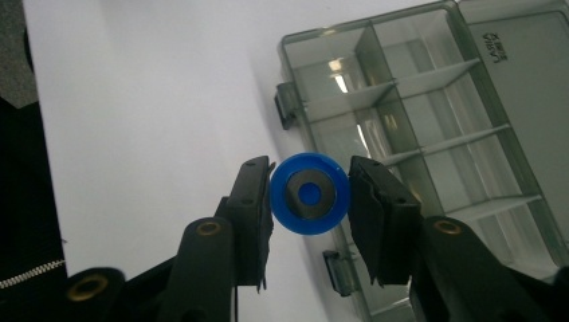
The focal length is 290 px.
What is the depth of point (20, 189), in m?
0.255
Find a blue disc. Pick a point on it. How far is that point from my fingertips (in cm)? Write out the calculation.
Where the fingertips would meet: at (307, 177), depth ≈ 11.2 cm
Blue disc: at (310, 195), depth ≈ 8.7 cm
Forward = object depth − fingertip depth = 8.7 − 11.2 = -2.5 cm
Right of the fingertips ≈ -0.1 cm
Down from the fingertips ≈ 0.4 cm
Straight-line distance = √(forward² + right² + down²) = √((-2.5)² + (-0.1)² + 0.4²) = 2.5 cm
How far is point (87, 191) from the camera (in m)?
0.206
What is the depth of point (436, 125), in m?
0.231
